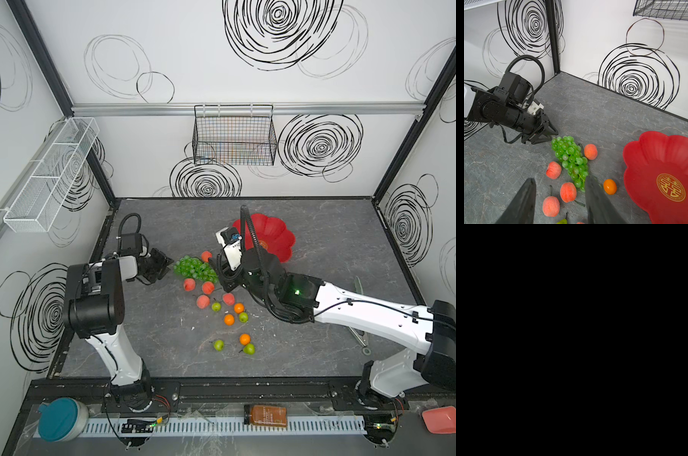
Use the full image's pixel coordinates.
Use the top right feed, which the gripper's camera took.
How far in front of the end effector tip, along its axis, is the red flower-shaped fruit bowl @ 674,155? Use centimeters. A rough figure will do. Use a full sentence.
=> The fingertips would draw level with the red flower-shaped fruit bowl @ 674,155 after a forward move of 20 centimeters.
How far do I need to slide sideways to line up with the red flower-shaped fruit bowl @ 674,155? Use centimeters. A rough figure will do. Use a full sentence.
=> Lining my fingers up with the red flower-shaped fruit bowl @ 674,155 takes a sideways move of 33 centimeters to the right.
